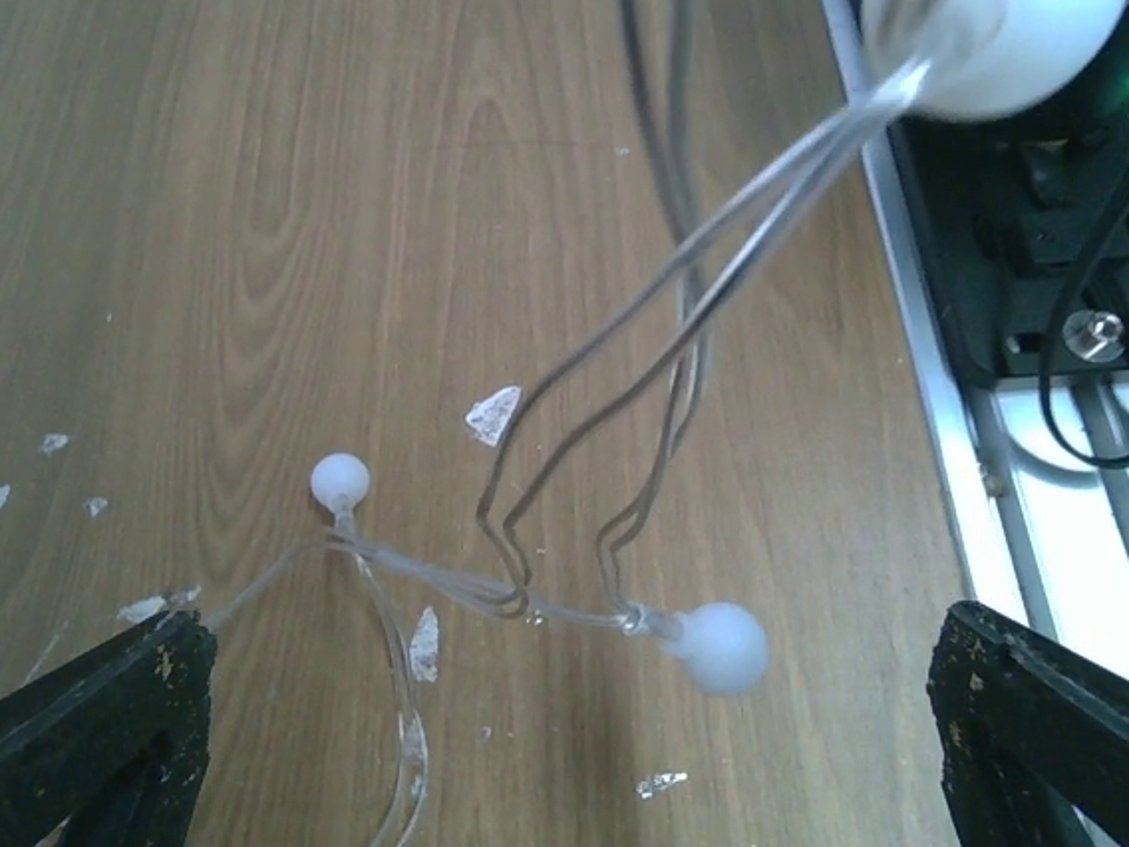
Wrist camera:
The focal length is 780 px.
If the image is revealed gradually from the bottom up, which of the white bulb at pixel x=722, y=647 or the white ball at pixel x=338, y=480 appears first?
the white bulb

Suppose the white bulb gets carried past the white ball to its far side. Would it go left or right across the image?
left

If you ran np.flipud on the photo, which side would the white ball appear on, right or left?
left

